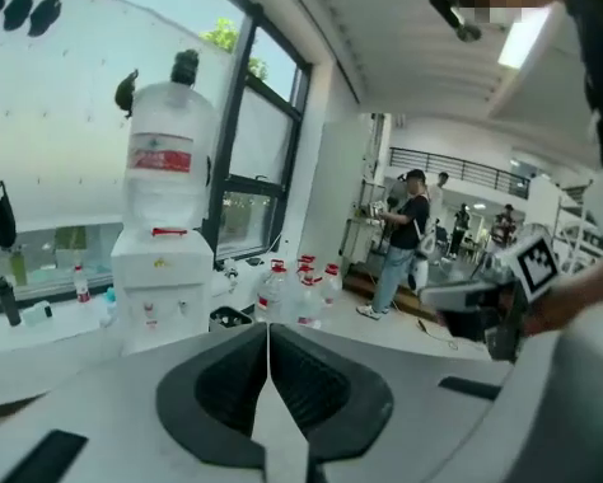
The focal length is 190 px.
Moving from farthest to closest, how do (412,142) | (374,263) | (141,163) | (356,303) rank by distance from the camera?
(412,142) > (374,263) > (356,303) > (141,163)

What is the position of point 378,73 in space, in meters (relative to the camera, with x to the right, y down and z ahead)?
(1.102, -2.147, 1.982)

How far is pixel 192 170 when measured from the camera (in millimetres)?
462

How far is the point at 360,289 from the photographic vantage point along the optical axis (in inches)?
97.93

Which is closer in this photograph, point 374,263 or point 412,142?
point 374,263

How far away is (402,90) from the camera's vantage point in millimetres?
2223

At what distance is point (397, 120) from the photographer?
18.199 feet

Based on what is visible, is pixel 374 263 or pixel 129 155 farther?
pixel 374 263

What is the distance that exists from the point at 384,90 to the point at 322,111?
1.497 m

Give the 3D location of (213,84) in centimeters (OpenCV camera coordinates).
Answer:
(-53.9, -105.0, 95.1)

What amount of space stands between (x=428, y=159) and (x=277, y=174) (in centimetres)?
601.9

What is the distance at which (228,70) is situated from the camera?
39.38 inches

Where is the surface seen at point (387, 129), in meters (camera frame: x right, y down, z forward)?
(2.977, -3.667, 5.753)

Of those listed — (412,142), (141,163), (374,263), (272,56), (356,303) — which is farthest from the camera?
(412,142)

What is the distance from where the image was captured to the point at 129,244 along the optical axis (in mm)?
412

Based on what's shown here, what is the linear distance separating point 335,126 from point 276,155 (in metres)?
0.653

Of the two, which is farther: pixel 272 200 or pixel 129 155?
pixel 272 200

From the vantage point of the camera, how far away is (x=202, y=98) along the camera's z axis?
42.2 cm

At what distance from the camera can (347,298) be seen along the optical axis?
2.327 metres

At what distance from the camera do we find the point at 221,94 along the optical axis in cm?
104.2

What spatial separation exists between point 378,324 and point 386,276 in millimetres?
510

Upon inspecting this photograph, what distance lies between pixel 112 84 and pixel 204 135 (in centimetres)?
73.8

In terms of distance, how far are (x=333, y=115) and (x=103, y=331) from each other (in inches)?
102.92
